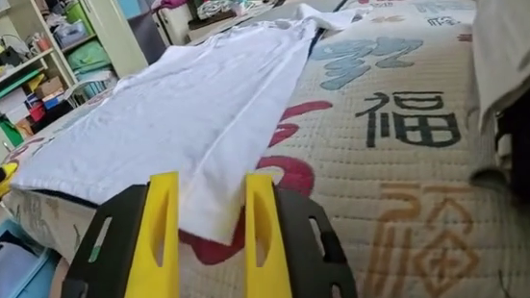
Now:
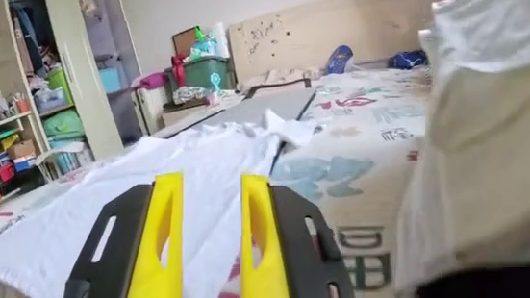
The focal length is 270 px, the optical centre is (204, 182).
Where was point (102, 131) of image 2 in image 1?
[127, 56]
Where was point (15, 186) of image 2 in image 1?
[48, 122]
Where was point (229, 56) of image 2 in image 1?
out of view
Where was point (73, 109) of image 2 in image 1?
[95, 39]
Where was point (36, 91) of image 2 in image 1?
[54, 28]
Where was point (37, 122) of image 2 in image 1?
[60, 58]
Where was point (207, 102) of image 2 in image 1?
[234, 14]
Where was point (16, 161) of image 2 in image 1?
[45, 99]
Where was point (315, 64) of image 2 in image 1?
out of view
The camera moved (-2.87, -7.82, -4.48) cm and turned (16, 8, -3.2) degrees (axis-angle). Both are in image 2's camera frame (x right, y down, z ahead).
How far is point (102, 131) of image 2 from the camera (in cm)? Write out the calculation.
Same point in image 1: (127, 56)
Lens distortion: too large to triangulate
Estimated depth: about 379.0 cm
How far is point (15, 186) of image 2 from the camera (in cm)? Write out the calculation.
Same point in image 1: (48, 122)
Lens distortion: too large to triangulate
Estimated depth: about 310.3 cm
